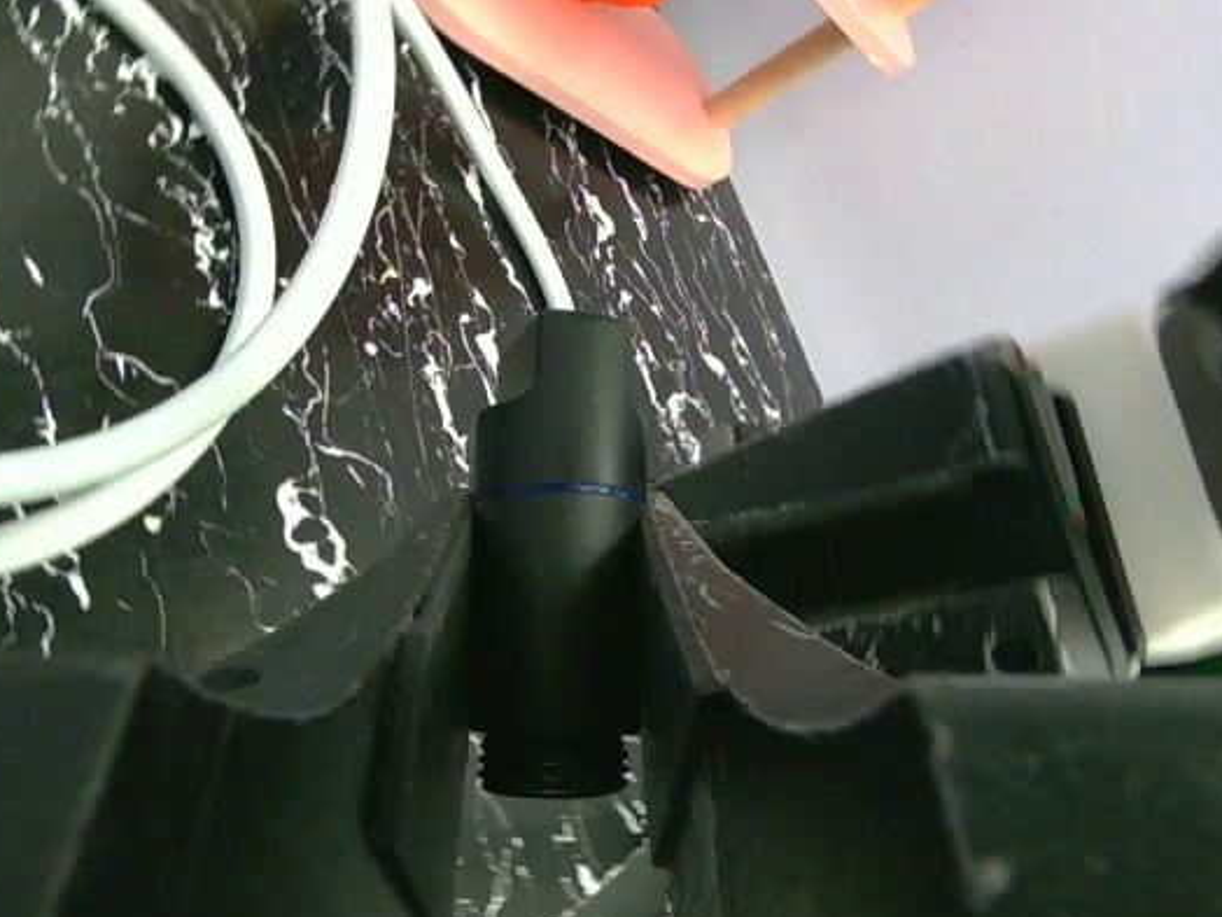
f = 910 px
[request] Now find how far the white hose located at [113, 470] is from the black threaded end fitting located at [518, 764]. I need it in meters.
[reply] 0.186 m.
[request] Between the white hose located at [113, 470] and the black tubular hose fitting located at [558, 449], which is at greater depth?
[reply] The white hose.
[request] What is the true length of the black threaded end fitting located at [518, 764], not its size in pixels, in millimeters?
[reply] 19 mm.
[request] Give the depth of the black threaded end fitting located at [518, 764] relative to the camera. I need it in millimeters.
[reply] 116 mm.
